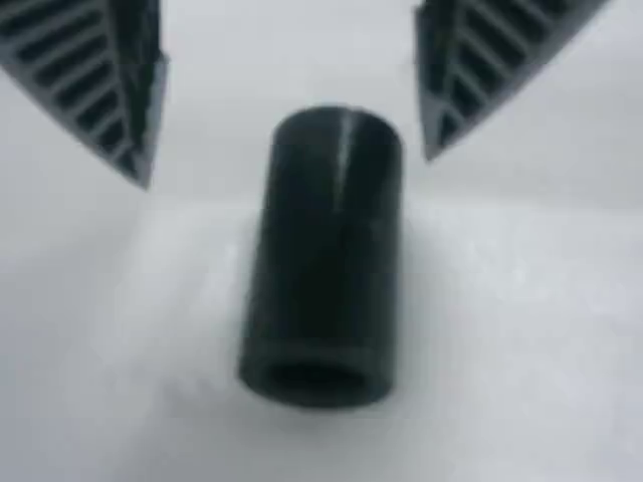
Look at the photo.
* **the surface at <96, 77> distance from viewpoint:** 9.8 cm
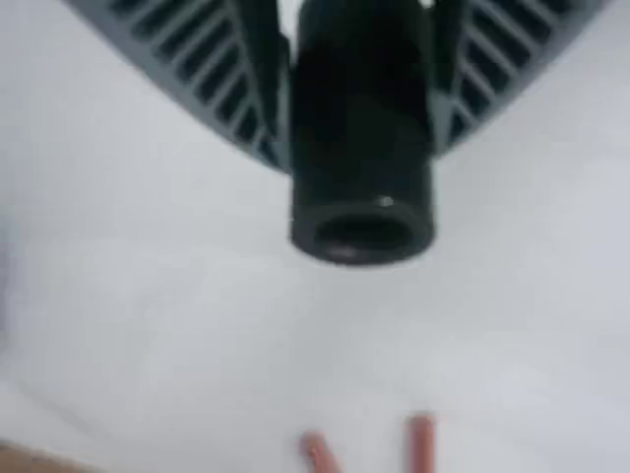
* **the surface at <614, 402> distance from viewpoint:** 25.9 cm
